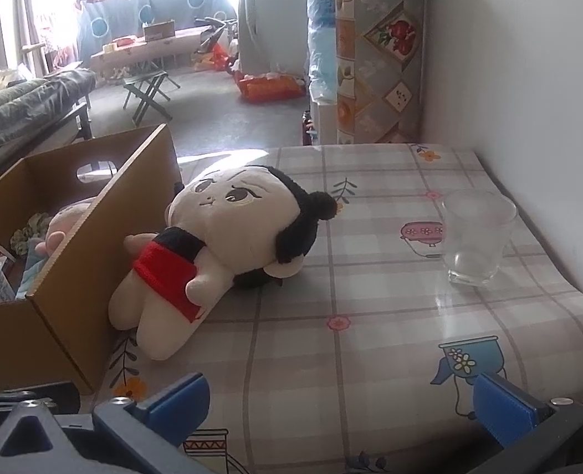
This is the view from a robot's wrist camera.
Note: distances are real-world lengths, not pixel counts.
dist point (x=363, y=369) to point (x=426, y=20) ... 872 millimeters.
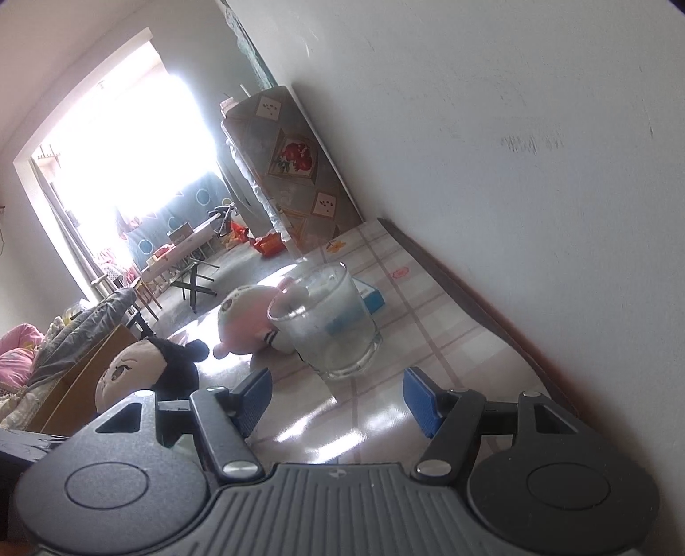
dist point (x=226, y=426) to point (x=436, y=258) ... 340 millimeters.
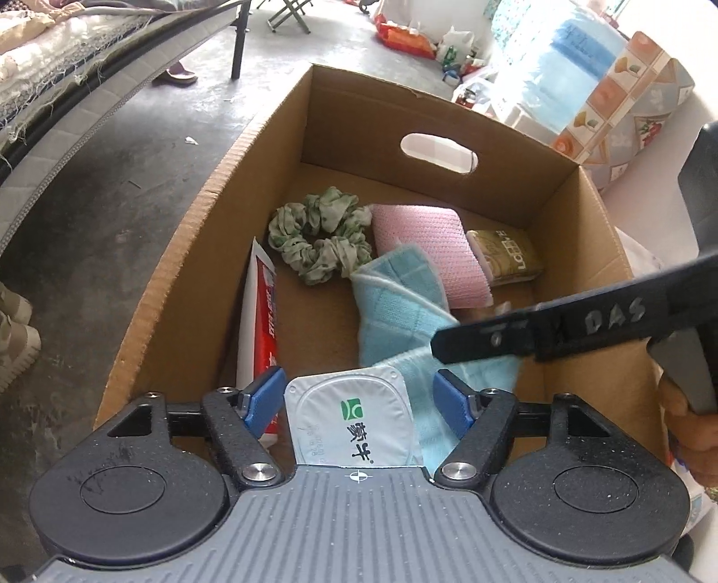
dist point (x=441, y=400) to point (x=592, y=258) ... 212 millimeters.
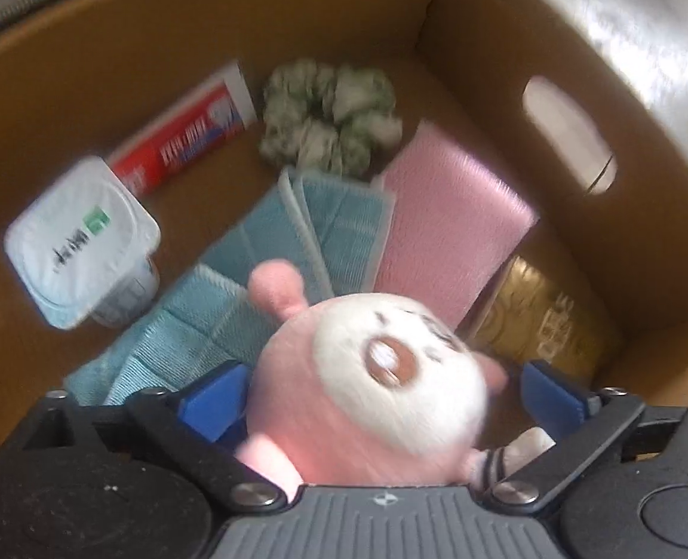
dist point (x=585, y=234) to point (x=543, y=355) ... 90 millimeters.
